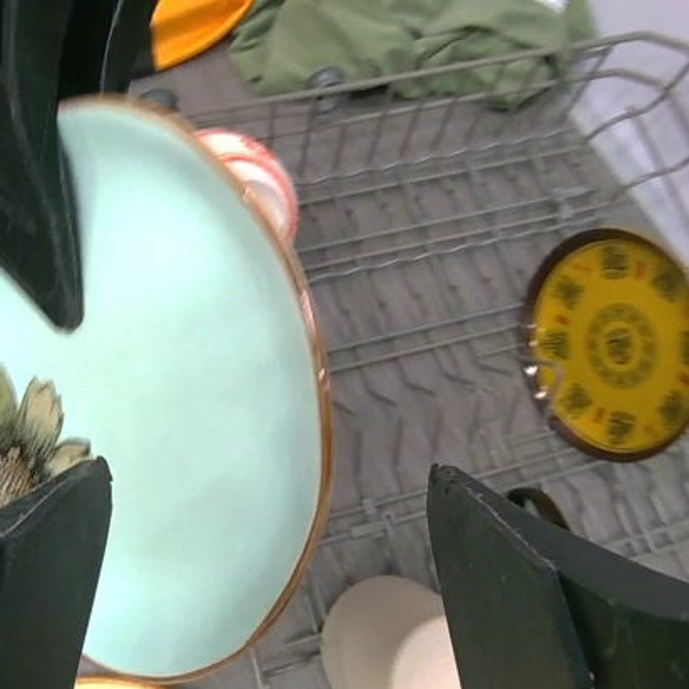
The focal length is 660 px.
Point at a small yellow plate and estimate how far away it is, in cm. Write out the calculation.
Pixel: (619, 338)
Opposite edges: (608, 227), (630, 460)
Apparent size = √((630 − 608)² + (460 − 227)²) = 234 px
Actual size ≈ 14.8 cm
Distance from the camera = focal length × actual size / apparent size = 660 × 14.8 / 234 = 41.7 cm
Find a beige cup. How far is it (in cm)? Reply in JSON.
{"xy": [385, 639], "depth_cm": 31.1}
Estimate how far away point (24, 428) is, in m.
0.268
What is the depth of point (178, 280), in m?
0.209
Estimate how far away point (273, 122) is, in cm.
55.0
